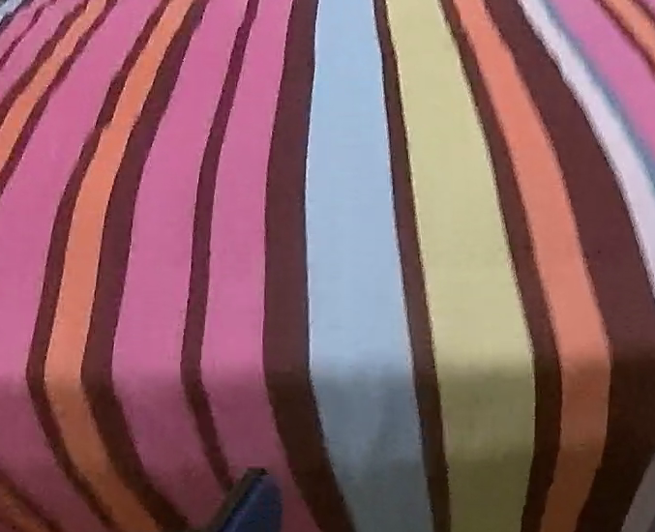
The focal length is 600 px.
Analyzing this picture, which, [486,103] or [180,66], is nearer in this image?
[486,103]

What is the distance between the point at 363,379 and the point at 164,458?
75 millimetres

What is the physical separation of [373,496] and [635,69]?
0.766ft

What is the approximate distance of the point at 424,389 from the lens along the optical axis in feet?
0.575

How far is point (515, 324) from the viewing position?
17.8cm

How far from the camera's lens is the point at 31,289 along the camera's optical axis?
0.205m

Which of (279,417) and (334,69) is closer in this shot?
(279,417)

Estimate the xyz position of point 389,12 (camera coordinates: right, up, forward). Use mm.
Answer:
(27, 137, 300)

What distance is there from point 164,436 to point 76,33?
26.6 cm

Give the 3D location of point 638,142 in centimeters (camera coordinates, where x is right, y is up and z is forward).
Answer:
(12.4, 5.4, 21.6)

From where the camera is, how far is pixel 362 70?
0.260 meters

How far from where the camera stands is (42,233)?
22.0 centimetres

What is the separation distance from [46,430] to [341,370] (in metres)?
0.110

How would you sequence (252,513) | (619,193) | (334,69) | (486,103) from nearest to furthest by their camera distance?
1. (252,513)
2. (619,193)
3. (486,103)
4. (334,69)

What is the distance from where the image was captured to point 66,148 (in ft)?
0.818

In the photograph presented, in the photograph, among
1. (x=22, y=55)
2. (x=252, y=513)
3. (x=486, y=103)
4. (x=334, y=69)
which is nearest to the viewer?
(x=252, y=513)

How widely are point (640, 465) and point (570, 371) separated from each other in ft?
0.187

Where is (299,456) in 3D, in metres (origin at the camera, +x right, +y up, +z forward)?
(-0.011, -0.060, 0.186)

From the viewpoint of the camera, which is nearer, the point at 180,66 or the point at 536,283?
the point at 536,283

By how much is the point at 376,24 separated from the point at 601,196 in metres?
0.155

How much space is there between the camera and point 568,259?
0.187m

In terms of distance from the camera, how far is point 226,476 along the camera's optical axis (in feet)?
0.628

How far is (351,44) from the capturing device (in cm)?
27.8
